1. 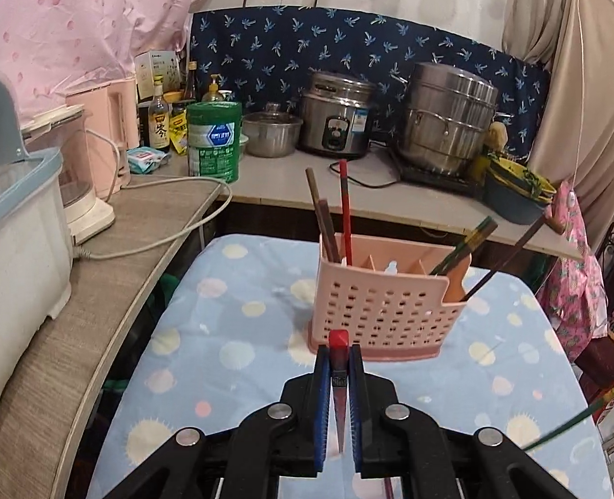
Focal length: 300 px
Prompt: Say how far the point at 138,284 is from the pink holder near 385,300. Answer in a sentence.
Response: That's roughly 31.2cm.

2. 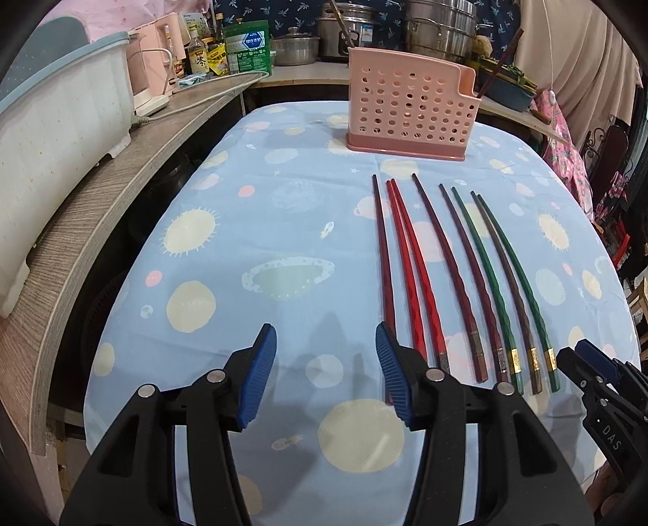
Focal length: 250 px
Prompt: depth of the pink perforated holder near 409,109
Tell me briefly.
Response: About 26.3cm from the camera.

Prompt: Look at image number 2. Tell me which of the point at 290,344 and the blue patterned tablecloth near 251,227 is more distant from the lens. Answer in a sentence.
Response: My answer is the blue patterned tablecloth near 251,227.

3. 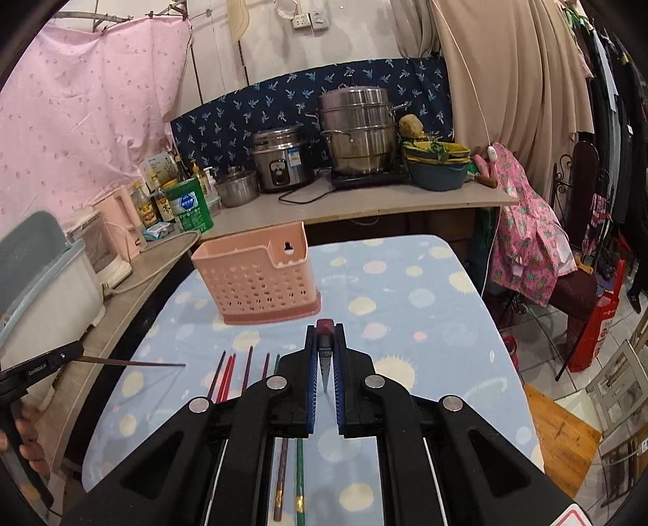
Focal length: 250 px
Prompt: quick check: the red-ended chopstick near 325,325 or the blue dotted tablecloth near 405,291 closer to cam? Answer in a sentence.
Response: The red-ended chopstick is in front.

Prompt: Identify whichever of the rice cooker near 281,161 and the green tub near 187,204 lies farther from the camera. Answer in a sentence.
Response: That would be the rice cooker.

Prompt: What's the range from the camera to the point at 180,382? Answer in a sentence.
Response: I'd say 33.9cm.

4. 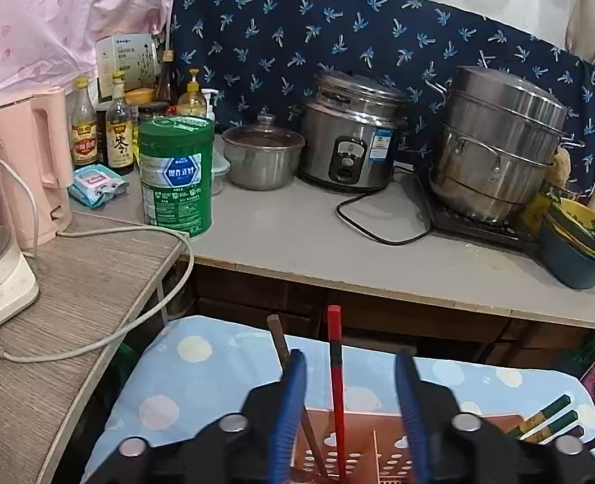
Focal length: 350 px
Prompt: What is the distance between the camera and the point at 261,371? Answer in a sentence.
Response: That's 41.4cm.

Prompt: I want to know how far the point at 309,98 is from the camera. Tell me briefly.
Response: Around 76.8cm.

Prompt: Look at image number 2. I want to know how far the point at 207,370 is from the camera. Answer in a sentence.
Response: I'd say 15.2cm.

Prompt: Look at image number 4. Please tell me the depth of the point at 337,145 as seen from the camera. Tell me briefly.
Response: Depth: 73.2cm.

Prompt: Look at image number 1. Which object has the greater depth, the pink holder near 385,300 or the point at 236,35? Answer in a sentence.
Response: My answer is the point at 236,35.

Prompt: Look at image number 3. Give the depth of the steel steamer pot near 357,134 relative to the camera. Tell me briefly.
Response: Roughly 74.1cm.

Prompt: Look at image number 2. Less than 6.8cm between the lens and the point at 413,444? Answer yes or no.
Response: No.

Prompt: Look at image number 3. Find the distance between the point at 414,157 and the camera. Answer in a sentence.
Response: I'd say 72.5cm.

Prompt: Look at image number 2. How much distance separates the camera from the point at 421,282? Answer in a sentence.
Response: The camera is 19.4cm from the point at 421,282.

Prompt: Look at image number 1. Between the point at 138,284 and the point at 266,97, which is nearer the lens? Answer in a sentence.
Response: It's the point at 138,284.

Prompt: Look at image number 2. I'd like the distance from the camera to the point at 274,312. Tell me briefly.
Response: 18.1cm.

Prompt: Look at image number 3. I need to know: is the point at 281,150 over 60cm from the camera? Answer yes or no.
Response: Yes.

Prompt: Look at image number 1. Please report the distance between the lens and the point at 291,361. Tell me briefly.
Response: Approximately 35.8cm.

